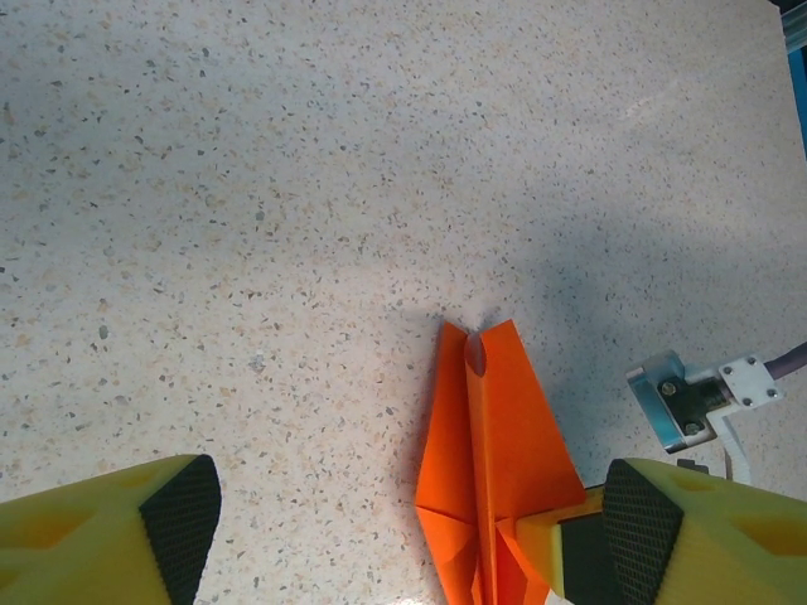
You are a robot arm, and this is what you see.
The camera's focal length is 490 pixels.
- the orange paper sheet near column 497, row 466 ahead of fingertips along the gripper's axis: 13.2 centimetres
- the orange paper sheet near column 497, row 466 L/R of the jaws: right
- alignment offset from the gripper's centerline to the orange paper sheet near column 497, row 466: right: 4.8 centimetres, down: 13.0 centimetres
